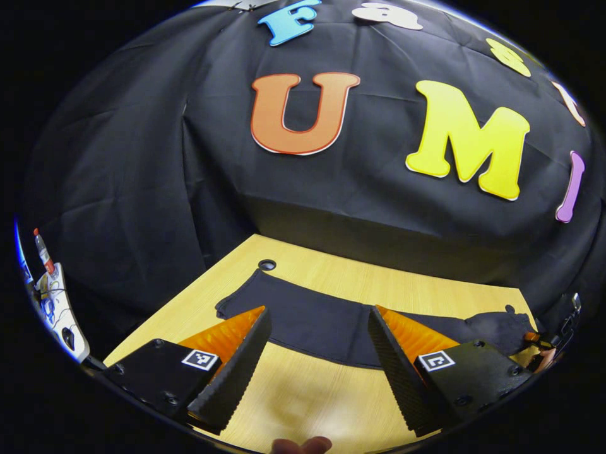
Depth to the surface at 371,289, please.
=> Around 0.510 meters
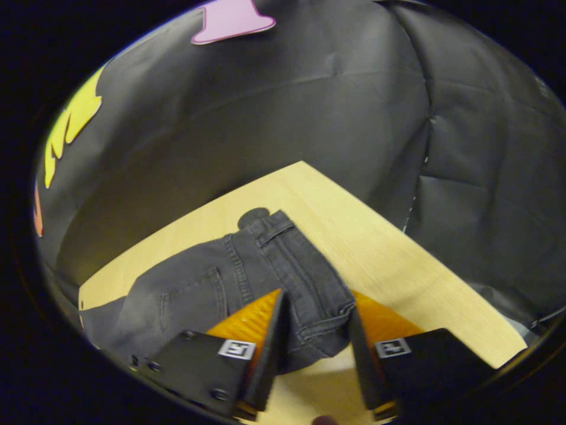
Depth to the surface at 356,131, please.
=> Around 0.364 meters
